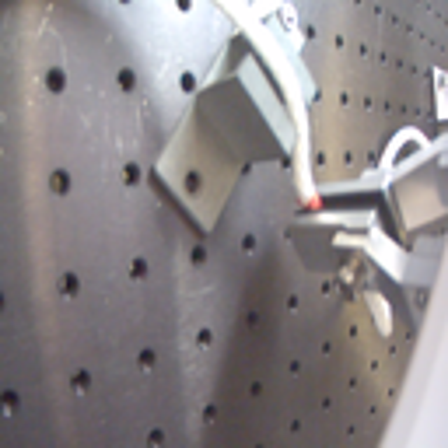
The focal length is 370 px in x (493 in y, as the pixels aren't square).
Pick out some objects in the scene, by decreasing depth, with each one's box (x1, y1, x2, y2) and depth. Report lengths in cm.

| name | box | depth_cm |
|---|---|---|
| white cable | [378, 126, 430, 168] | 22.2 |
| gray metal angle bracket | [154, 35, 294, 234] | 12.6 |

